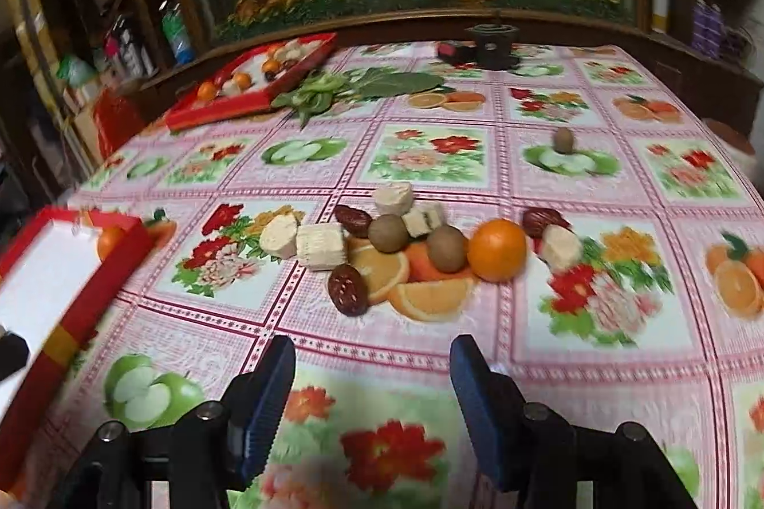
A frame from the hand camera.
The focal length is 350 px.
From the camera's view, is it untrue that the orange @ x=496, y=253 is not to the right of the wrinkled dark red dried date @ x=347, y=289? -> yes
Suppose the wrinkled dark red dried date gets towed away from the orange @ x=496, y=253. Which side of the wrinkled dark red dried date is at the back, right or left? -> right
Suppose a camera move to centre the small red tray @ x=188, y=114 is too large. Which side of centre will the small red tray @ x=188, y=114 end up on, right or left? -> right
